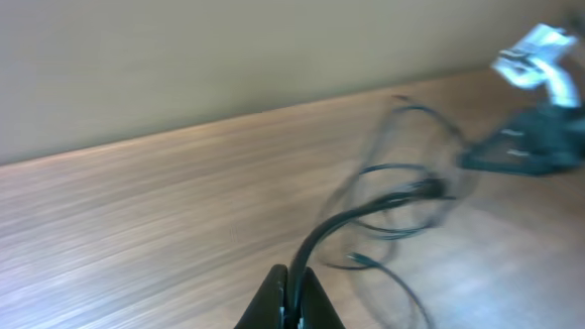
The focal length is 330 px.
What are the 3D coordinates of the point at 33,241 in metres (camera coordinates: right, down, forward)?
(-0.321, 0.096, 0.403)

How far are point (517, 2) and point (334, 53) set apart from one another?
1.280 ft

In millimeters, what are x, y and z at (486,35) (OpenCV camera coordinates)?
(399, -264, 664)

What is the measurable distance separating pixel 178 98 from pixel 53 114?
0.159 metres

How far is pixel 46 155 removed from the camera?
0.475 metres

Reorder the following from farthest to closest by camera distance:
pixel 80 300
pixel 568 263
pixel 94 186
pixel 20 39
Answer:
pixel 568 263, pixel 94 186, pixel 80 300, pixel 20 39

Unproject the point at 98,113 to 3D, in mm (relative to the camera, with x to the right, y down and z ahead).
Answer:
(-271, -71, 456)

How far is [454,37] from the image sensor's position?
62.9cm

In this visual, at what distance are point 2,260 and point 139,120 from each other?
24.0 centimetres

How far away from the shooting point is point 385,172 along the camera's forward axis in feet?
1.754

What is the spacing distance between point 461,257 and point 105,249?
0.484m

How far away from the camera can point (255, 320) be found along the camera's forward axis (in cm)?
6.2

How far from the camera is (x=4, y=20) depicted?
324 mm

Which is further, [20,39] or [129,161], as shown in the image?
[129,161]

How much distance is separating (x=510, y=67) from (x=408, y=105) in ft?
1.031

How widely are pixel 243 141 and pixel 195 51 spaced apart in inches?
6.10

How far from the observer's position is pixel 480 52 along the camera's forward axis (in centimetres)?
70.9

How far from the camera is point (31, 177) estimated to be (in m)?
0.449

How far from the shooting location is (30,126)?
43.1 cm

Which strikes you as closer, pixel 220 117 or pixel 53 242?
pixel 53 242

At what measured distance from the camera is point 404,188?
1.713 ft

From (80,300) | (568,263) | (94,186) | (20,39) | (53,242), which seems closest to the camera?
(20,39)

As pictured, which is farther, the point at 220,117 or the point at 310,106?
the point at 310,106
